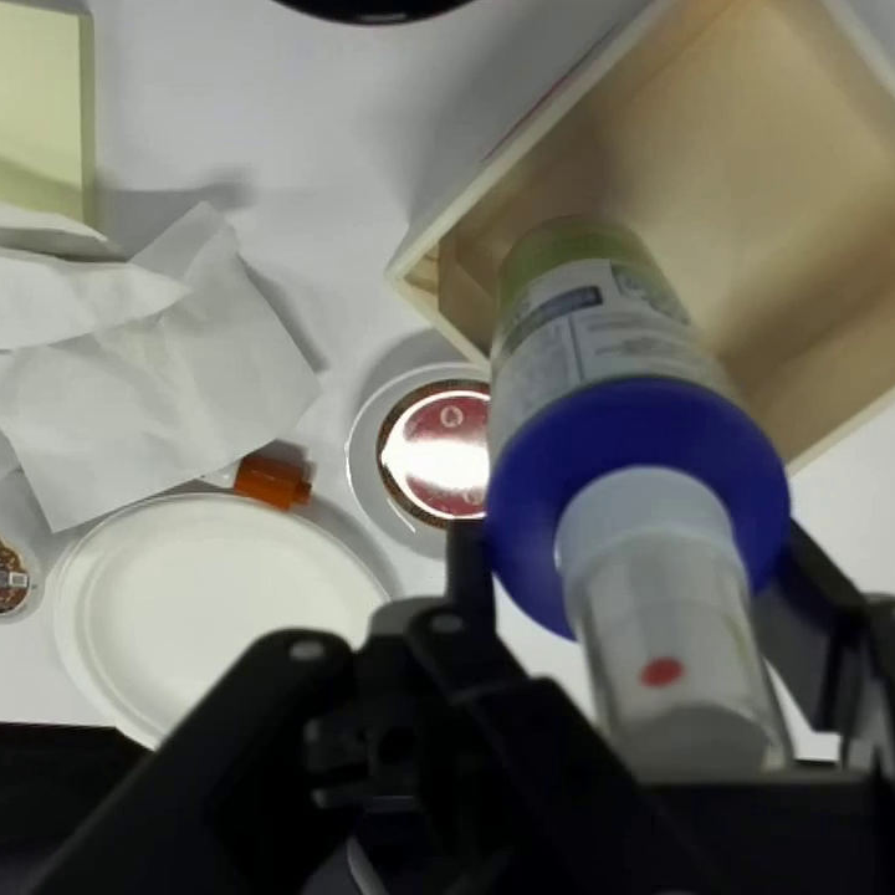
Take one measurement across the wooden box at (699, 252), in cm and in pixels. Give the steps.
True size ≈ 13.5 cm
Opposite edges: (567, 75), (838, 437)
Apparent size = √((838 - 567)² + (437 - 75)²) = 452 px
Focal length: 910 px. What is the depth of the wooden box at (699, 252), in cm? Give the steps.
Distance = focal length × true size / apparent size = 910 × 13.5 / 452 = 27.2 cm
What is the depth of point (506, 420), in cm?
16.8
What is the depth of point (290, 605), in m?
0.400
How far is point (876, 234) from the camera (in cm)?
30.7
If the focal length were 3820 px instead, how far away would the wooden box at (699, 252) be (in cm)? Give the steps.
Distance = focal length × true size / apparent size = 3820 × 13.5 / 452 = 114.1 cm
